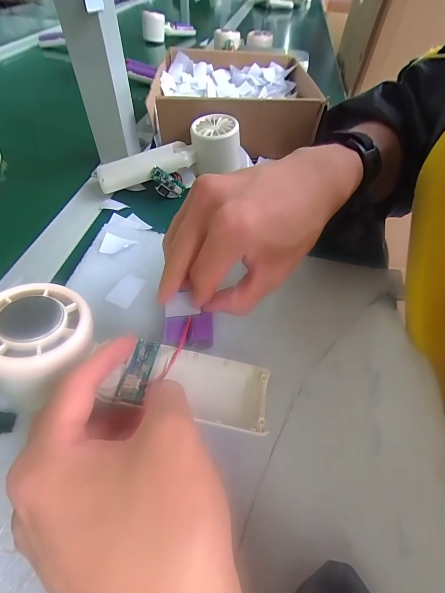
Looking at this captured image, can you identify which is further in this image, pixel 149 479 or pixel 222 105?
pixel 222 105

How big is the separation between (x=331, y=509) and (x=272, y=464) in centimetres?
3.6

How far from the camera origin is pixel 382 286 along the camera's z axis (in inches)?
10.10

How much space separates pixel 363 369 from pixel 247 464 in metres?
0.102

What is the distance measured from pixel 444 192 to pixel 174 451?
23.6 cm

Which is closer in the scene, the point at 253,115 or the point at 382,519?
the point at 382,519

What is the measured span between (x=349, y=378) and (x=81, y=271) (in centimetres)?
22.6

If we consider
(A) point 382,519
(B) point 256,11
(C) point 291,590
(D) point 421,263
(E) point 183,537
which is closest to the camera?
(E) point 183,537

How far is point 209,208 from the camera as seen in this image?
149mm

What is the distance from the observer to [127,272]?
24.7 cm

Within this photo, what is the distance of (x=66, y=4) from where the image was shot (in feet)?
0.784

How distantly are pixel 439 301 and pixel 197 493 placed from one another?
0.705 feet

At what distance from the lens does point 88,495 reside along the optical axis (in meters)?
0.096

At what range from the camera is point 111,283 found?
0.240 m

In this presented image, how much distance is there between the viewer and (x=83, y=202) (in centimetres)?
32.0

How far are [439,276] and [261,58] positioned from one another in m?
0.466

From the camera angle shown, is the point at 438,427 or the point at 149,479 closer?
the point at 149,479

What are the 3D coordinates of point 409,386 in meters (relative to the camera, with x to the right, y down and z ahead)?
(0.125, 0.061, 0.195)

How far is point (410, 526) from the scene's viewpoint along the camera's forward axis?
0.152 metres

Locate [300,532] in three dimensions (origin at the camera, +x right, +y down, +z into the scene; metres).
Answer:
(0.040, 0.120, 0.148)

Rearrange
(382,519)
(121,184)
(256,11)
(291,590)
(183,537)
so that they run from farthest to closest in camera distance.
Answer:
(256,11) > (121,184) > (382,519) > (291,590) > (183,537)

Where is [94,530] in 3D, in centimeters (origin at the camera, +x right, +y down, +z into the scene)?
(-4.0, 7.2, 9.0)

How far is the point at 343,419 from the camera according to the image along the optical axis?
18.3cm
